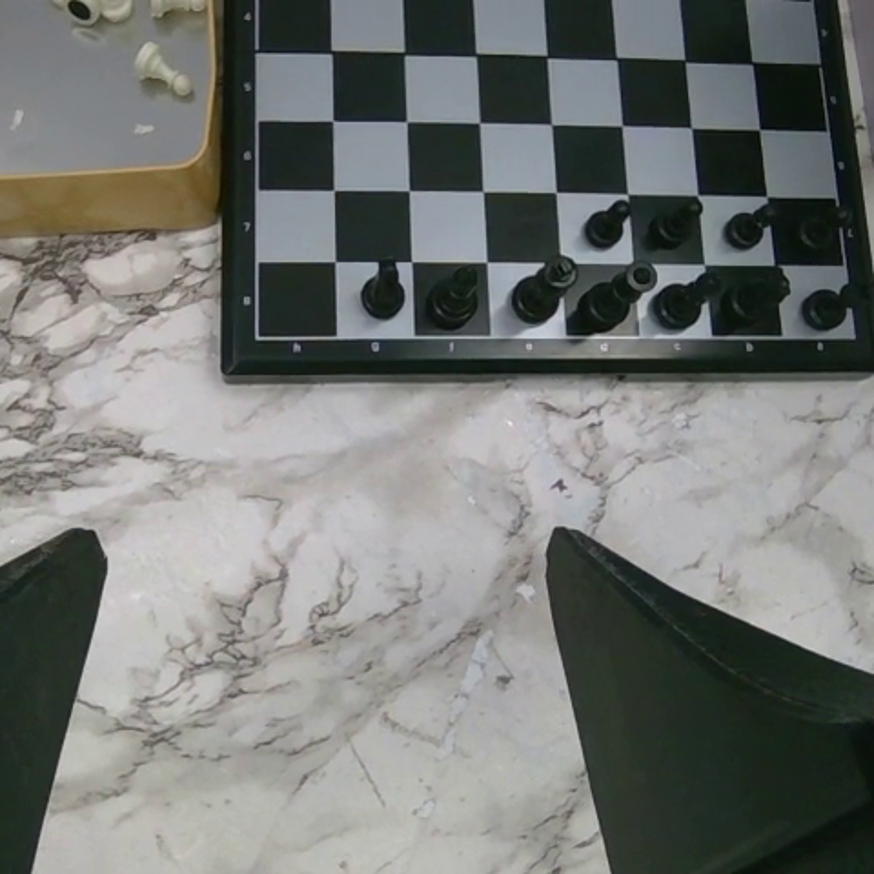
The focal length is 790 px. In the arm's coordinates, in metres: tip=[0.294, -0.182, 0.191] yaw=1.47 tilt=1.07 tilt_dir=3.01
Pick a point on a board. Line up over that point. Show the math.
Board: pixel (492, 101)
Where the gripper would land: (311, 579)
Offset right in the image ≈ 0.075 m
Offset up in the image ≈ 0.203 m
Image right, in the arm's axes = (cos(yaw), sin(yaw)) = (cos(1.47), sin(1.47)) = (0.101, 0.995)
Image up, in the arm's axes = (-sin(yaw), cos(yaw)) = (-0.995, 0.101)
Move = offset right × image right + offset up × image up = 0.075 × (0.101, 0.995) + 0.203 × (-0.995, 0.101) = (-0.194, 0.095) m
Target = tip + move = (0.294, -0.182) + (-0.194, 0.095) = (0.100, -0.087) m
Distance to move = √((-0.194)² + 0.095²) = 0.216 m
Lined up before moving (within 0.02 m)? 0.216 ≥ 0.02, so no
